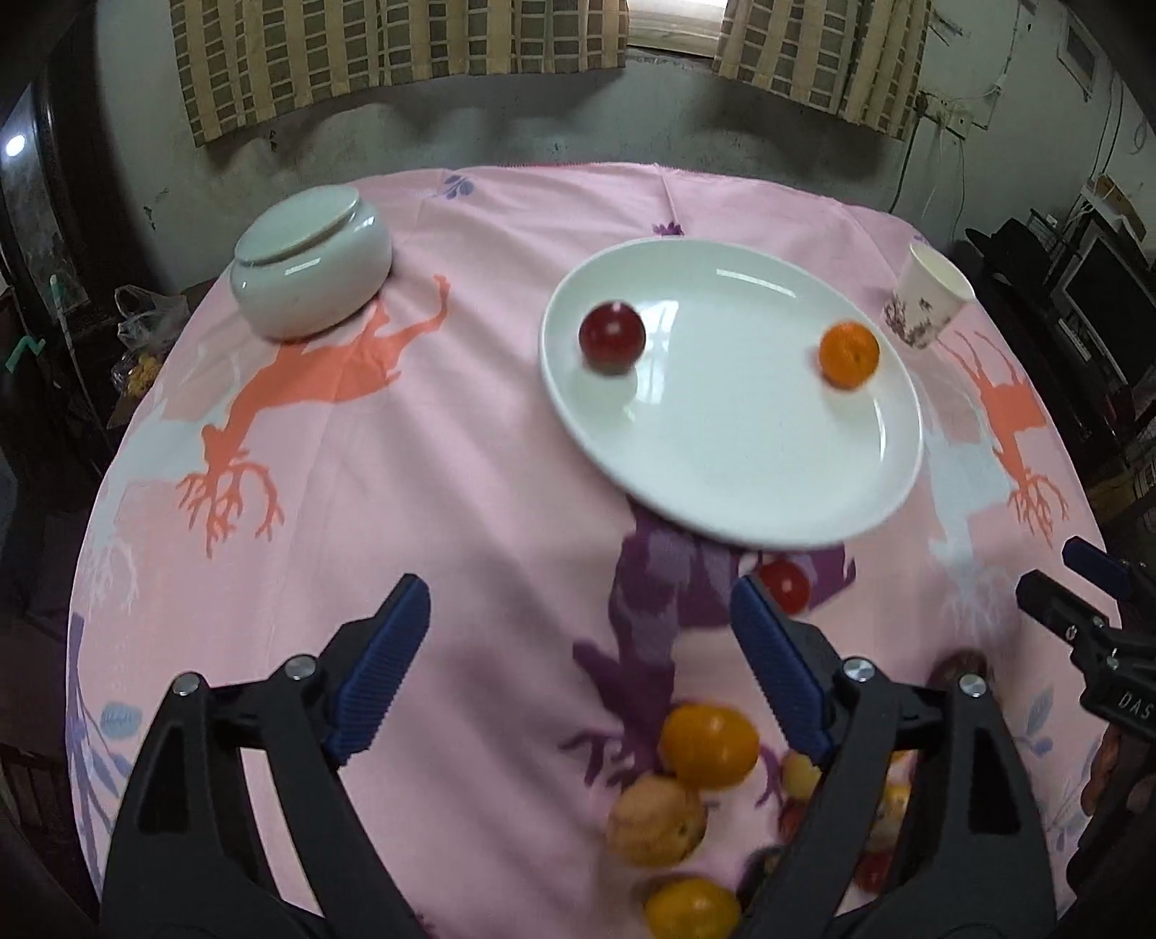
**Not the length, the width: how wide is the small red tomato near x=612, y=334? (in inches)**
1.5 inches

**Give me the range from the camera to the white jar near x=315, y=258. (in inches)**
9.6 inches

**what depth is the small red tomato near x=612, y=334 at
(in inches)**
9.3 inches

